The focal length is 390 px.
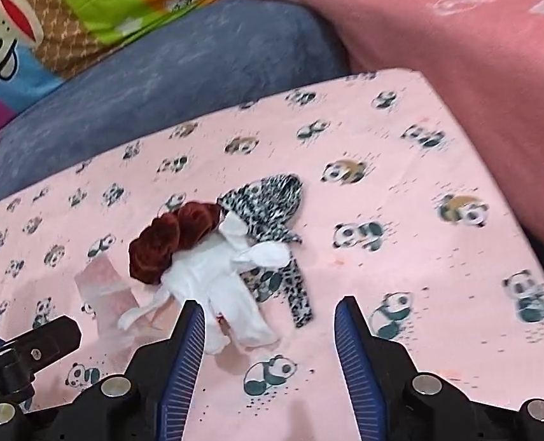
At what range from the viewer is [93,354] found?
26.2 centimetres

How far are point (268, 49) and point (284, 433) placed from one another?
23.48 inches

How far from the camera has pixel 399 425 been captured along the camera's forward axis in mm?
71

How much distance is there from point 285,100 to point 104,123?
32.3cm

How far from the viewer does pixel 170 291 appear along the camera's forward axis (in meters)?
0.259

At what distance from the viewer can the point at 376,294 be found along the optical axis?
8.95 inches

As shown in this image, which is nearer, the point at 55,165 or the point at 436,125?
the point at 436,125

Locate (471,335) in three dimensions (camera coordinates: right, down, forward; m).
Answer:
(0.109, 0.063, 0.189)

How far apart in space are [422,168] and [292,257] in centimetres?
11.9

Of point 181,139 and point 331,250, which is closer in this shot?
point 331,250

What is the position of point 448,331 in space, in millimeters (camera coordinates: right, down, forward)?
(97, 61, 196)

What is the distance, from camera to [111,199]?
1.276ft

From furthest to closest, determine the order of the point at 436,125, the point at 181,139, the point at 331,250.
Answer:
the point at 181,139, the point at 436,125, the point at 331,250

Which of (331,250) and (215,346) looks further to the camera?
(331,250)

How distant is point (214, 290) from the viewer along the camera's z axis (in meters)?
0.243

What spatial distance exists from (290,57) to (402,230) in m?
0.493

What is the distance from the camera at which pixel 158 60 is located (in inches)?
27.82

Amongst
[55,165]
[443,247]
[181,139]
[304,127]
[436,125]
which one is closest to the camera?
[443,247]

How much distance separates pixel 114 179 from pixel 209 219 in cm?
20.8

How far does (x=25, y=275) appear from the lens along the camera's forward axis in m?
0.363

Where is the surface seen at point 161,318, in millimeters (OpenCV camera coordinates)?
(-77, 68, 264)

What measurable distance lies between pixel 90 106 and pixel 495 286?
68.0 cm

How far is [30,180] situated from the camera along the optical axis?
0.545 meters
